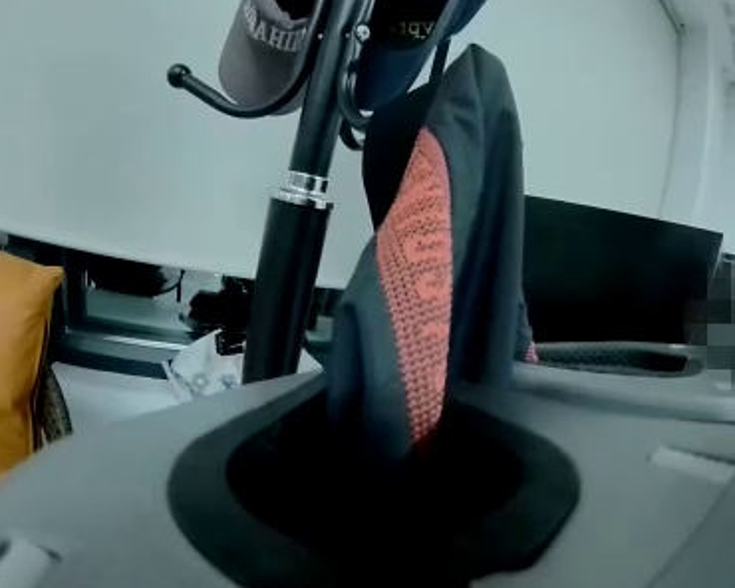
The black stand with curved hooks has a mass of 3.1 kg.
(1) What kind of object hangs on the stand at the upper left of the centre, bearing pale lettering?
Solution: A grey cap.
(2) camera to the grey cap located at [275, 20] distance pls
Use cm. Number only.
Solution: 17.4
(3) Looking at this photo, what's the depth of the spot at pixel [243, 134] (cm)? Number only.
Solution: 48.1
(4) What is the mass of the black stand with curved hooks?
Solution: The black stand with curved hooks has a mass of 3.1 kg.
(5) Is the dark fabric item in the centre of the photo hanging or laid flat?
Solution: Hanging.
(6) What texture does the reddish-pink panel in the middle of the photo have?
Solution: The panel has a knitted or mesh-like texture with small, regularly spaced holes.
